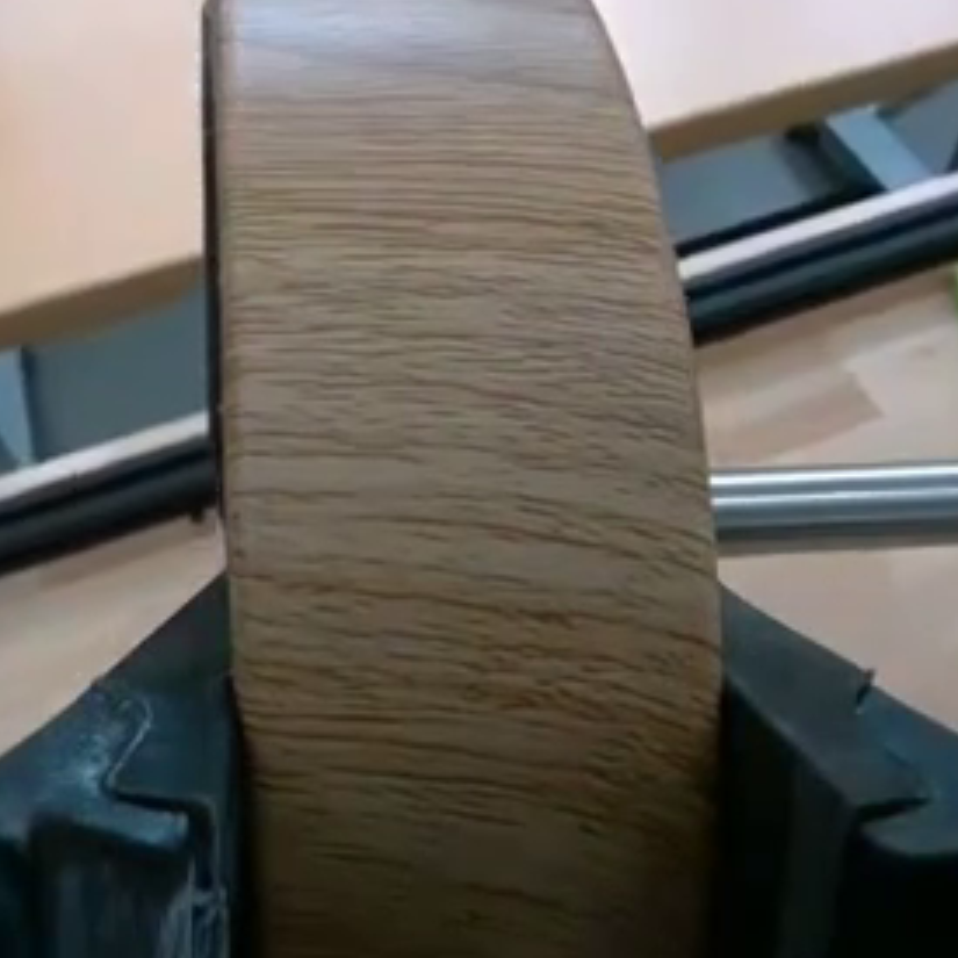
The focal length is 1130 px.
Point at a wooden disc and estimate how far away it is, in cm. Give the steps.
Position in the image: (461, 433)
Opposite edges: (224, 482), (703, 446)
Size in the image = √((703 - 224)² + (482 - 446)²) = 480 px
True size ≈ 3.4 cm
Distance = focal length · true size / size in the image = 1130 · 3.4 / 480 = 8.0 cm
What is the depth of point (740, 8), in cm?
58.6
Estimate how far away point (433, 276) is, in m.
0.084
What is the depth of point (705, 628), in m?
0.077
